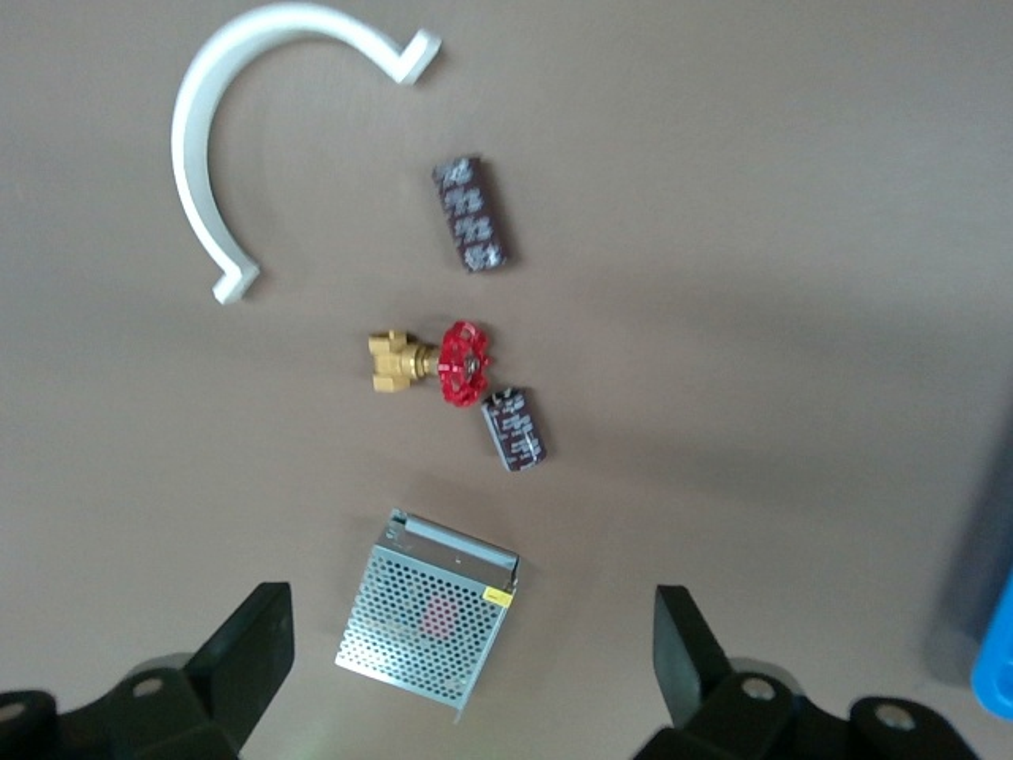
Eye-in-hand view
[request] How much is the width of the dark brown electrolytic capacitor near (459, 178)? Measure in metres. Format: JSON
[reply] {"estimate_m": 0.024}
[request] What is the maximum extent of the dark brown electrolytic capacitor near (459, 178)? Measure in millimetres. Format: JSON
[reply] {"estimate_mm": 62}
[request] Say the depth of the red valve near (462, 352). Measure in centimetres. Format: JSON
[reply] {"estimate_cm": 35.8}
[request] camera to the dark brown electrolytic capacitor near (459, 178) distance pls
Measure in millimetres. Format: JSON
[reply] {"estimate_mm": 338}
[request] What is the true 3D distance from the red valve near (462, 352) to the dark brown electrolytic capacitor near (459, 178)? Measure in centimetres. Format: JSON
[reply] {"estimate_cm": 9.7}
